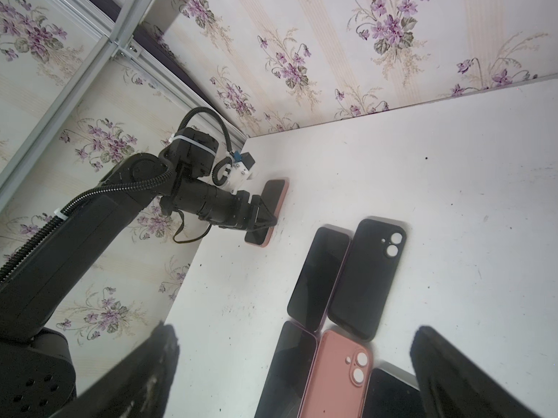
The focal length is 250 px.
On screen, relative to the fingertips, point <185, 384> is lower.
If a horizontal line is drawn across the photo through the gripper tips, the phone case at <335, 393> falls below it.
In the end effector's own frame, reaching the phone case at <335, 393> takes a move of 5.6 centimetres to the right, 25.8 centimetres down and 11.0 centimetres forward.
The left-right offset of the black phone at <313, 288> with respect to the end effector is 3.6 centimetres to the right.
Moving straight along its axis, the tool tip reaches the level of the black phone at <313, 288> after 22.5 centimetres.
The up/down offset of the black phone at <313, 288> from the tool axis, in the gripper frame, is 20.8 centimetres down.
